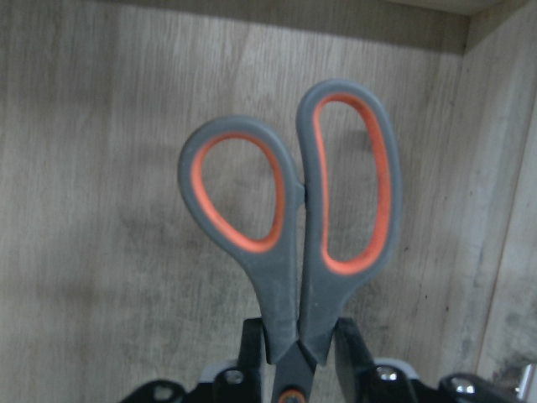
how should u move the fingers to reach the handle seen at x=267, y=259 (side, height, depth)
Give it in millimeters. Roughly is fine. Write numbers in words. Thirteen millimetres to the left; forty-two millimetres up; twenty-seven millimetres back.
